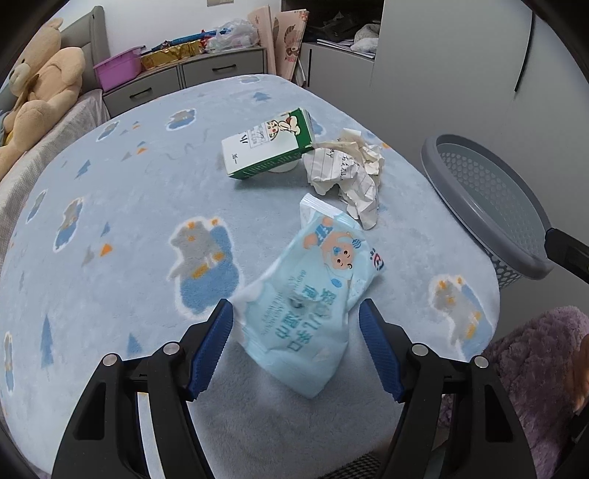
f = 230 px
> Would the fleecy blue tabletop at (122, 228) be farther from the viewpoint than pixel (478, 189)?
no
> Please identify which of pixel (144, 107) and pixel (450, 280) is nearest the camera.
I'd say pixel (450, 280).
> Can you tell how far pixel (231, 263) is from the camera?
Maybe 6 in.
